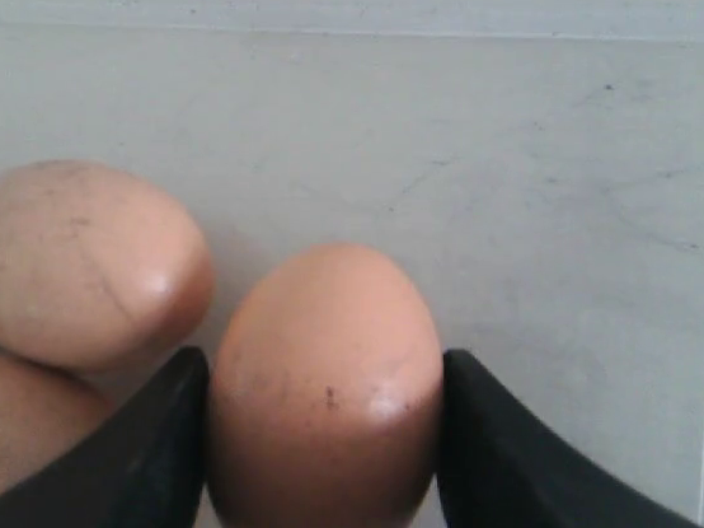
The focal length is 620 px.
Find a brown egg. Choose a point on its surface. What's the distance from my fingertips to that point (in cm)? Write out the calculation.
Where the fingertips would meet: at (325, 393), depth ~ 12.0 cm
Brown egg: at (325, 389), depth ~ 8.9 cm
Ahead = object depth - fingertip depth = 8.9 - 12.0 = -3.1 cm
Right of the fingertips ~ 0.0 cm
Down from the fingertips ~ -0.9 cm
Total distance = sqrt(ahead**2 + right**2 + down**2) = sqrt((-3.1)**2 + 0.0**2 + (-0.9)**2) = 3.2 cm
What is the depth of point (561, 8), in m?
0.149
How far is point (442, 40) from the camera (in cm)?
15.5
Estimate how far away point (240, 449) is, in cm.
9.1
